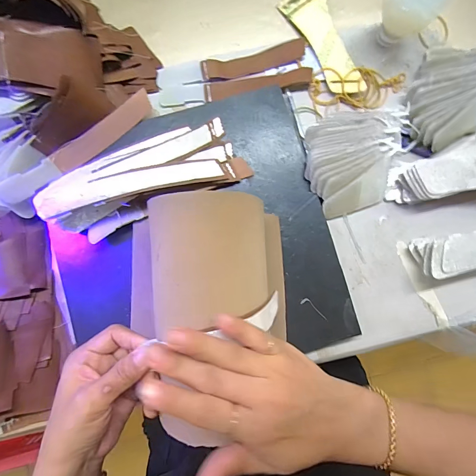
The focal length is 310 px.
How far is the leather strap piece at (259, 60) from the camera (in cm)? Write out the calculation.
Endpoints: (202, 74), (305, 49)
Real size ≈ 13.2 cm
Apparent size = √((305 - 202)² + (74 - 49)²) = 106 px
Distance = focal length · real size / apparent size = 310 · 13.2 / 106 = 38.6 cm
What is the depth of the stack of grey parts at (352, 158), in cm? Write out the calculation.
Endpoints: (350, 110), (349, 214)
Real size ≈ 12.0 cm
Apparent size = √((350 - 349)² + (214 - 110)²) = 104 px
Distance = focal length · real size / apparent size = 310 · 12.0 / 104 = 35.8 cm
